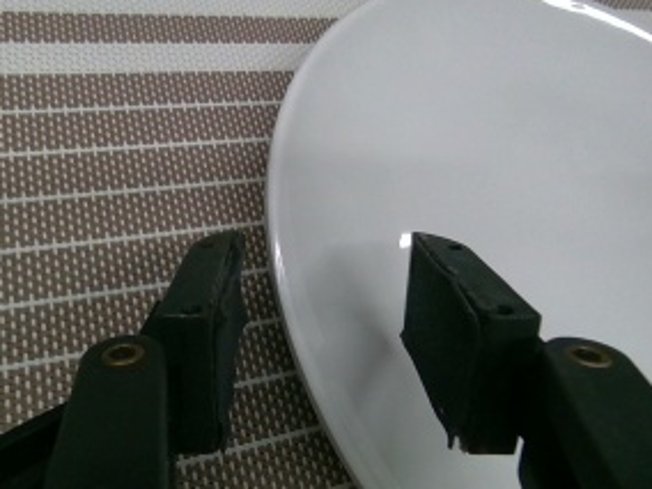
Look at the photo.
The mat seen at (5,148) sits 11 centimeters from the camera.
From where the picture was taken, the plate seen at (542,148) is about 17 centimeters away.
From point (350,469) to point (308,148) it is 7 centimeters.
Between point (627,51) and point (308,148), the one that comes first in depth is point (308,148).
